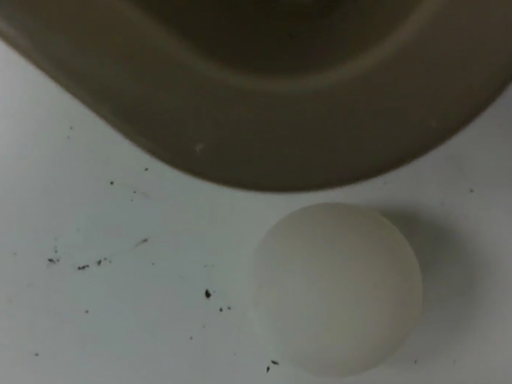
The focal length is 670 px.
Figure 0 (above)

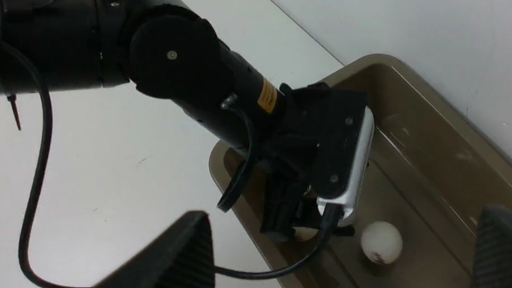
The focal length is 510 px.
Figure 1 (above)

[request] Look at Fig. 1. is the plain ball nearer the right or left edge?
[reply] right
